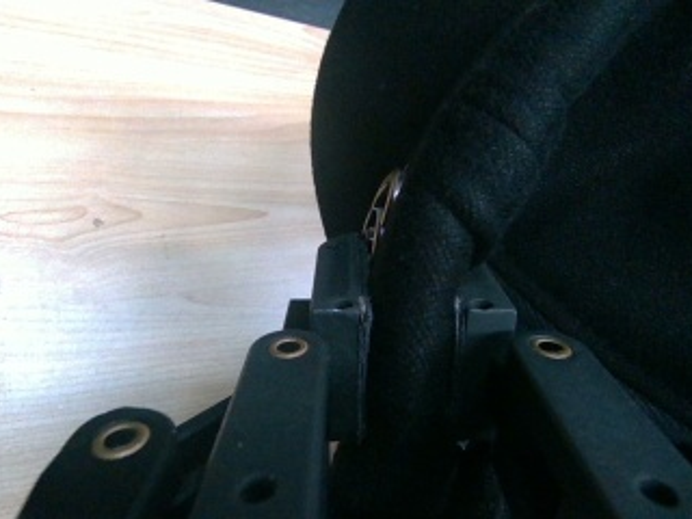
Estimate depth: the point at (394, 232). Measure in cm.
Approximately 8.0 cm.
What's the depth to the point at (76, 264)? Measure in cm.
Approximately 22.4 cm.
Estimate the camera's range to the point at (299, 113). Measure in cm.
Approximately 35.0 cm.
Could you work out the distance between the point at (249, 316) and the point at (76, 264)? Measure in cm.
Approximately 8.7 cm.
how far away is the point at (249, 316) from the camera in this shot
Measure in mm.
Approximately 253 mm.
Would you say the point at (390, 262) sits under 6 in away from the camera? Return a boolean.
True
